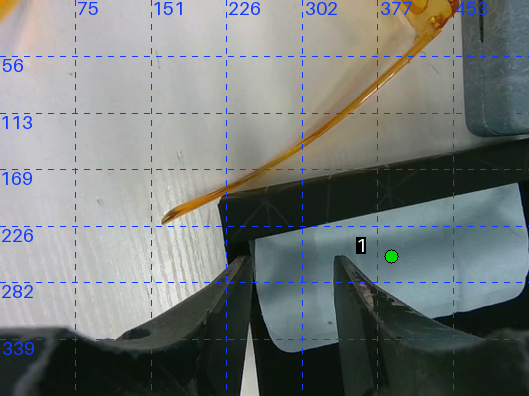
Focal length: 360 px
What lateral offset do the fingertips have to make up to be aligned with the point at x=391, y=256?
4.9 cm right
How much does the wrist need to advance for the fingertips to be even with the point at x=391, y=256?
1.6 cm
